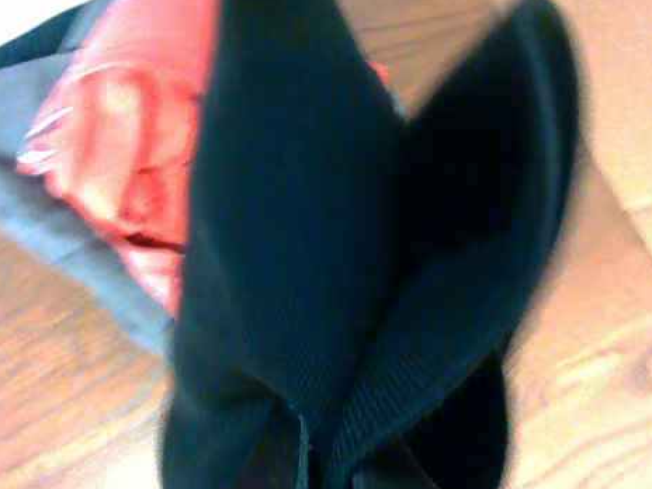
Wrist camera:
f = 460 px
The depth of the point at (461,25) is 49.5 cm.
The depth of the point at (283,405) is 8.0 cm.
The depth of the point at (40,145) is 30.0 cm.
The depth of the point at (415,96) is 47.6 cm.
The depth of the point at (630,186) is 46.7 cm.
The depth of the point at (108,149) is 30.3 cm.
